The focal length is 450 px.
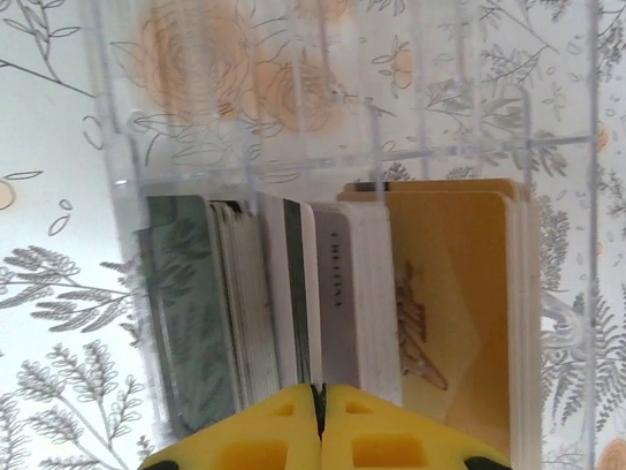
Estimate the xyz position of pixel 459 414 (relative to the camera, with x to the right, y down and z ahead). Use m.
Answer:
(0.037, 0.045, 0.111)

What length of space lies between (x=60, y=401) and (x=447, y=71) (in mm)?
205

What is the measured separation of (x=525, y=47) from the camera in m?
0.23

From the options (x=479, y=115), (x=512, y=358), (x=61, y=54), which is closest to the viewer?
(x=512, y=358)

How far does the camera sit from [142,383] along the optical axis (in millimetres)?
160

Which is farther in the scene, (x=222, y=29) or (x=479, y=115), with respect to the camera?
(x=479, y=115)

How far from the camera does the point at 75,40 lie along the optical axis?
0.14 m

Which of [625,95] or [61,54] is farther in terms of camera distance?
[625,95]

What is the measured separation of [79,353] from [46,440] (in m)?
0.03

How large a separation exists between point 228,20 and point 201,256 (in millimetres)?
96

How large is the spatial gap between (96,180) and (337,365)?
100 mm

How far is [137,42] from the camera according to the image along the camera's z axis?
0.15 metres

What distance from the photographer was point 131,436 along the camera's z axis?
0.16 metres

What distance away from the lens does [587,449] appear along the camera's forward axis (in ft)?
0.96

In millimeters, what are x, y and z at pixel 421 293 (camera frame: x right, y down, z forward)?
(28, 15, 114)

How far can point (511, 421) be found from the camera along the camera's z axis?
0.331ft

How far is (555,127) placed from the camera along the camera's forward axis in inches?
9.63

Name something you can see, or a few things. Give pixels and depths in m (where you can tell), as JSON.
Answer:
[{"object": "clear plastic box", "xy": [345, 111]}, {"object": "credit cards", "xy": [288, 295], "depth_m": 0.100}]
